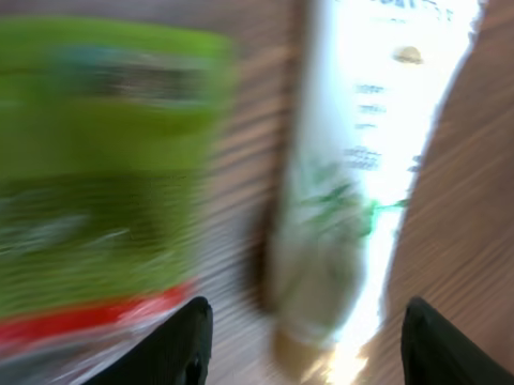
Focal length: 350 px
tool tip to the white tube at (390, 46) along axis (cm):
5.0
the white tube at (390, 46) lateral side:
right
